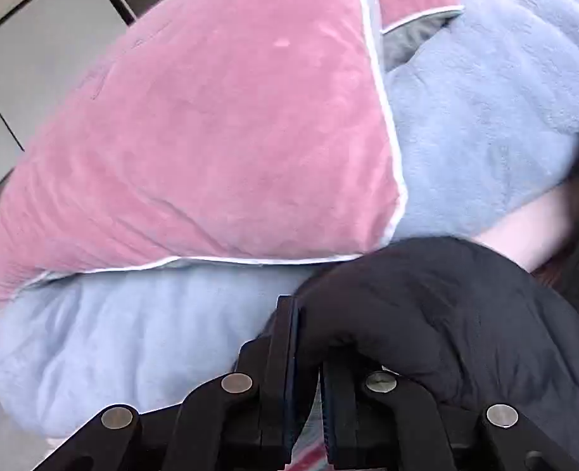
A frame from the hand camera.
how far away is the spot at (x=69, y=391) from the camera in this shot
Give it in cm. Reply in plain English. The spot at (x=69, y=391) appears at a camera distance of 40.6 cm.
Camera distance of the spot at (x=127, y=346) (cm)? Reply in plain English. The distance between the lens and the spot at (x=127, y=346) is 37.9 cm.
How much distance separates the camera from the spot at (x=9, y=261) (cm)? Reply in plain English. The spot at (x=9, y=261) appears at a camera distance of 41.9 cm.
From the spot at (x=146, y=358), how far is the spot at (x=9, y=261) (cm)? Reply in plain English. The spot at (x=146, y=358) and the spot at (x=9, y=261) are 24.2 cm apart.
